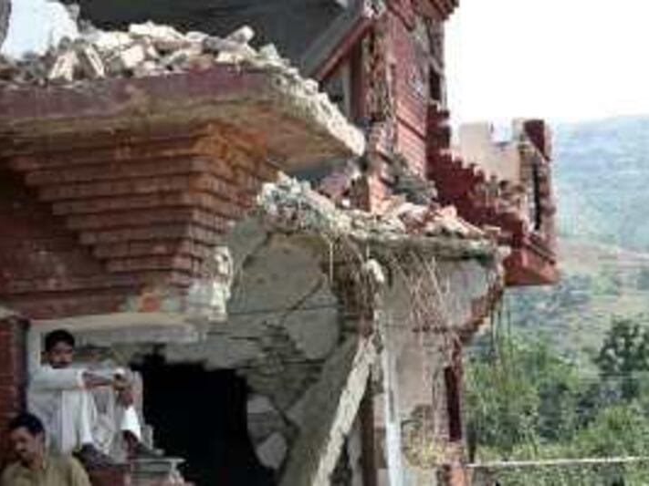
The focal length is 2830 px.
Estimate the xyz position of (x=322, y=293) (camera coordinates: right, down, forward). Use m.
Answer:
(-0.01, 0.38, 21.70)

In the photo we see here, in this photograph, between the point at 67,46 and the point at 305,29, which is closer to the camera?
the point at 67,46

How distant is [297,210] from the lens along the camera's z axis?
17881 millimetres

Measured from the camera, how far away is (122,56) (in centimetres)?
1208

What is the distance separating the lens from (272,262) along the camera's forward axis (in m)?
21.4

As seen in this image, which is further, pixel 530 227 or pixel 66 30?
pixel 530 227

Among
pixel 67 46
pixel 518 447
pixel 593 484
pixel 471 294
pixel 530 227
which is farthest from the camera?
pixel 518 447

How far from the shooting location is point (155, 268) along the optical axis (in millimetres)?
12620

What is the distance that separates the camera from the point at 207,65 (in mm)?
11734

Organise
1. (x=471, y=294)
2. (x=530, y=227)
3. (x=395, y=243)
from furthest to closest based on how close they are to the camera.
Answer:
(x=530, y=227), (x=471, y=294), (x=395, y=243)

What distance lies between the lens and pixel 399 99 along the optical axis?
26.8 m

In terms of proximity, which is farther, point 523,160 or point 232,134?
point 523,160

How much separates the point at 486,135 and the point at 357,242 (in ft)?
42.6

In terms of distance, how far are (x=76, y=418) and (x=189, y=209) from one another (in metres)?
1.21

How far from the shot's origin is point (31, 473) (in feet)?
40.0

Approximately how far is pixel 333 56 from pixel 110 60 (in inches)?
441

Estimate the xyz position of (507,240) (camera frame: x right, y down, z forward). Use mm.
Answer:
(1800, -27, 27785)

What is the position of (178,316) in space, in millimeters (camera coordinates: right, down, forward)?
(-669, 339, 12976)

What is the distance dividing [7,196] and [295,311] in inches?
346

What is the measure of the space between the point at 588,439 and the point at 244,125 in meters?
68.1

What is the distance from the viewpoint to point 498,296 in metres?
24.7

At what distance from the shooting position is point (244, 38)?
487 inches

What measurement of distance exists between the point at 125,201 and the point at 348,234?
6.57m
